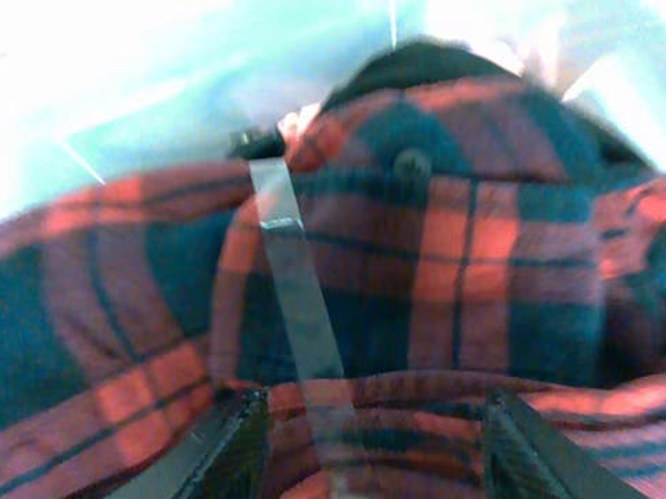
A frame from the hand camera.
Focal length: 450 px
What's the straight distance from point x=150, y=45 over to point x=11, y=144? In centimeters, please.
11.1 centimeters.
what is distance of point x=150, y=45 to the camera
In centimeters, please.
29.4 centimeters.
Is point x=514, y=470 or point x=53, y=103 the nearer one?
Point x=514, y=470.
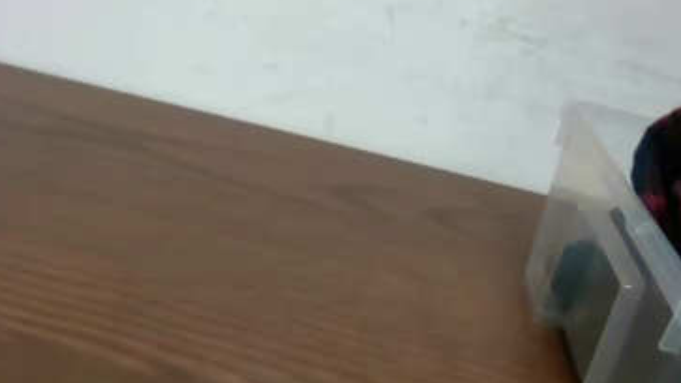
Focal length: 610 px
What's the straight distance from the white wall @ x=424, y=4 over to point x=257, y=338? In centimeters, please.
35.4 centimeters.
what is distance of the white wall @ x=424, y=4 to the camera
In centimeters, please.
56.5 centimeters.
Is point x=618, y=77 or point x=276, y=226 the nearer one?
Point x=276, y=226.
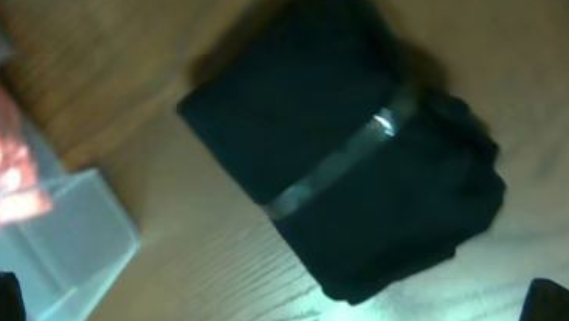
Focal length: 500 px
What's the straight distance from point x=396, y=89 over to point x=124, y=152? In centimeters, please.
19.6 centimeters.
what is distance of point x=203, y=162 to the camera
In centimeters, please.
35.0 centimeters.
